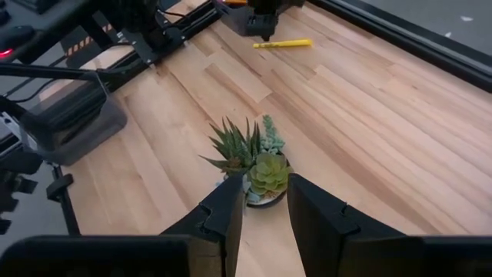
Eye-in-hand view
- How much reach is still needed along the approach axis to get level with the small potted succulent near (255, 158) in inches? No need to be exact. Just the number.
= 10
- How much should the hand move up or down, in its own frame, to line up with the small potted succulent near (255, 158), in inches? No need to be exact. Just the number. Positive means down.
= 4
